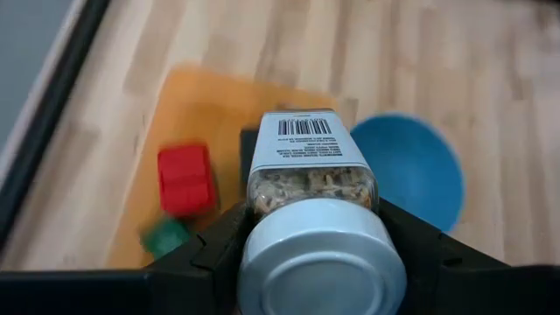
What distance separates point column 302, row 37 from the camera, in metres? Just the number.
0.421
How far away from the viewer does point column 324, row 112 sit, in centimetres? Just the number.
14.7
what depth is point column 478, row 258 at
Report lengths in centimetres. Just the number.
6.2
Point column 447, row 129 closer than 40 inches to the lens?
Yep.
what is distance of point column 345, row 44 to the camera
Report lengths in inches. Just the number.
16.9
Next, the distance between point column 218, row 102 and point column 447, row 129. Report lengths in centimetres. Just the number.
33.0
